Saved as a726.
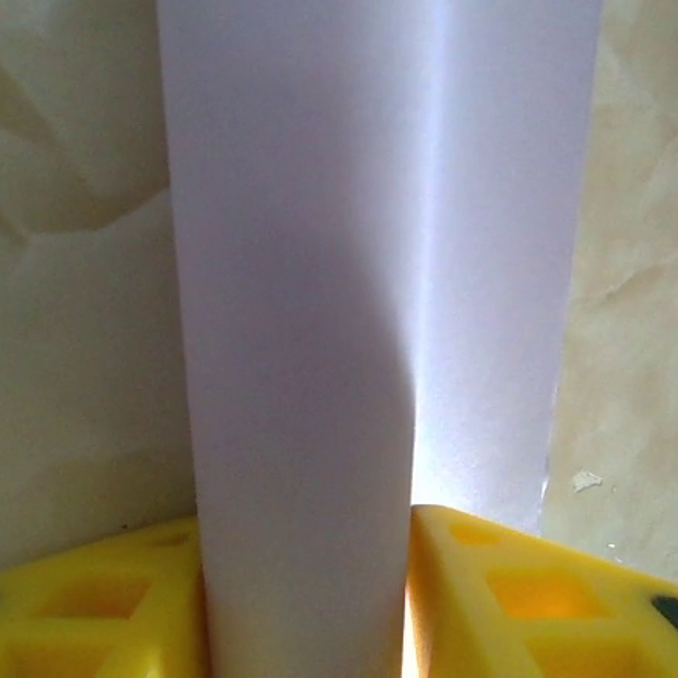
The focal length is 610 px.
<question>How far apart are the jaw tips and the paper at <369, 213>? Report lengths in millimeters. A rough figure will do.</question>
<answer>55mm</answer>
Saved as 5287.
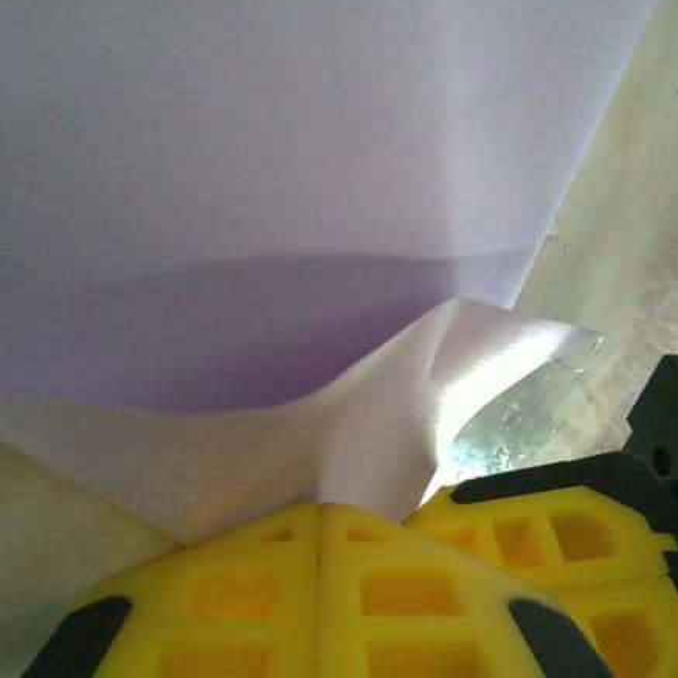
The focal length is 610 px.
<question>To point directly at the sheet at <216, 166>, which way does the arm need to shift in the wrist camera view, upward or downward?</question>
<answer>Up</answer>
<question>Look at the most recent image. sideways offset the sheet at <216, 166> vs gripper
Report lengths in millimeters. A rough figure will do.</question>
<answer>Left by 9mm</answer>
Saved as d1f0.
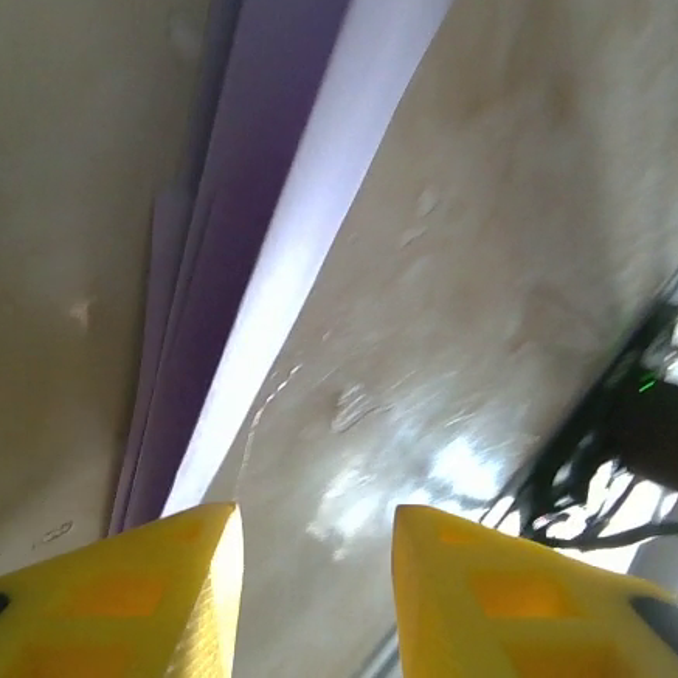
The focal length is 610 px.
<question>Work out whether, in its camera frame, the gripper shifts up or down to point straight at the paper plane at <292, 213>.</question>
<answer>Up</answer>
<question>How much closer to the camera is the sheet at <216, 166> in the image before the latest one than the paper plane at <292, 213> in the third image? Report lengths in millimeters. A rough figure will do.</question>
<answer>71mm</answer>
